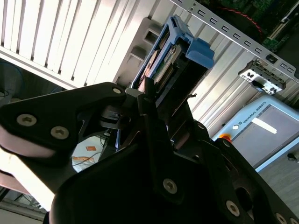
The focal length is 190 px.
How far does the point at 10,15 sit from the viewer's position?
0.454m

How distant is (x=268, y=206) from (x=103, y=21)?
473mm

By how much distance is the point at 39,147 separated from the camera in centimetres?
6.5

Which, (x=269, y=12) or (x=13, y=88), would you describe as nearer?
(x=269, y=12)

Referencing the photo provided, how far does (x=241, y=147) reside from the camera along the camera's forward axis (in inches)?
23.13

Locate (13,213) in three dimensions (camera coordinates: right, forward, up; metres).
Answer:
(-0.697, 0.942, -0.526)

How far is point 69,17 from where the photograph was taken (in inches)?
17.54

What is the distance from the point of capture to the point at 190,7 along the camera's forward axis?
265 millimetres

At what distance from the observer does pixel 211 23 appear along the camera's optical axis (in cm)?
27.4

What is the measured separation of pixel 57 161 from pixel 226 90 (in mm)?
519

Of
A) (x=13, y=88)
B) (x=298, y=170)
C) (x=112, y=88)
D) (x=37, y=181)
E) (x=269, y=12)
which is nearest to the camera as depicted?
(x=37, y=181)

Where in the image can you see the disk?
(166,63)

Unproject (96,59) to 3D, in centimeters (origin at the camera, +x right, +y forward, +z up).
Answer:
(-14.1, 49.8, 14.0)

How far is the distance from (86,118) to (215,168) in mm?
68

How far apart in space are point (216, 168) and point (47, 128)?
0.075 meters

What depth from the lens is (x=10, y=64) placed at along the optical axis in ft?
4.615

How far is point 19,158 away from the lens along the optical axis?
0.067 meters

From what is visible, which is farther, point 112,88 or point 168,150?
point 112,88
